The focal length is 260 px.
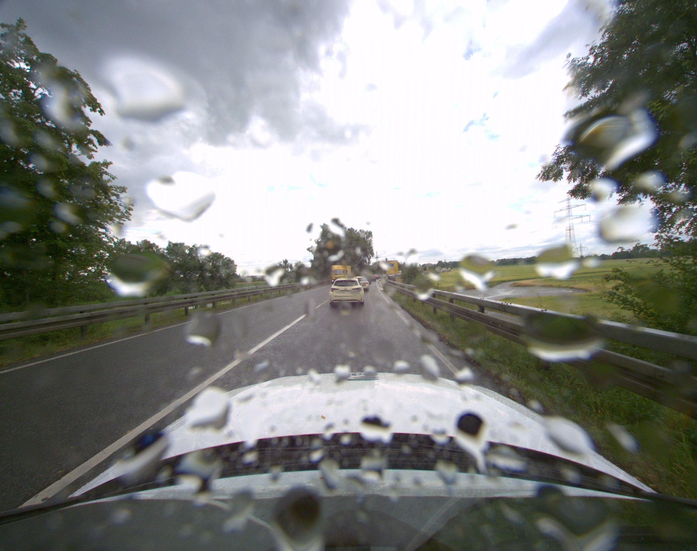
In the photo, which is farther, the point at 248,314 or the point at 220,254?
the point at 220,254

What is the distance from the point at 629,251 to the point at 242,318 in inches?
398

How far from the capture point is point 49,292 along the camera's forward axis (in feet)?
30.4

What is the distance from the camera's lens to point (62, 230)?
835 centimetres

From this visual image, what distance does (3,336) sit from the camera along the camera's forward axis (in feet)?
16.9

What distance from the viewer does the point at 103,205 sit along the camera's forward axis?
957 cm

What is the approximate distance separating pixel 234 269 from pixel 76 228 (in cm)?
3772

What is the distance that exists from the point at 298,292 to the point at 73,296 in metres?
15.9

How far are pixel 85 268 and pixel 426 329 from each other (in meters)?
13.5

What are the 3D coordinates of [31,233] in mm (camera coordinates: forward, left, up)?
(7428, 9156, 1131)

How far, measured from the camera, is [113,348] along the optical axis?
5804mm

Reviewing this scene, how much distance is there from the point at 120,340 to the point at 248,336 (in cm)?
320

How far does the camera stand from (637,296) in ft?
12.4

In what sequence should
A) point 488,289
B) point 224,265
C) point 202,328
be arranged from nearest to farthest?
1. point 202,328
2. point 224,265
3. point 488,289

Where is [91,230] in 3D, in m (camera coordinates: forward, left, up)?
(8.20, 8.25, 1.34)

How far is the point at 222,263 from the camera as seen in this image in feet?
153

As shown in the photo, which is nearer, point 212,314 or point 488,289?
point 212,314

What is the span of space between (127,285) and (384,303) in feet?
221

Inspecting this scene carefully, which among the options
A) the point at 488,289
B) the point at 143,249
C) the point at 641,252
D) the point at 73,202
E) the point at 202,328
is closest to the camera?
the point at 641,252

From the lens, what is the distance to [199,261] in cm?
4316

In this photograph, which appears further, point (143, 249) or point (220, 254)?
point (143, 249)

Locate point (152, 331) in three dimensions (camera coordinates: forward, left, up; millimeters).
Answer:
(7570, 5831, -1650)

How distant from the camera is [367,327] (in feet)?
24.9
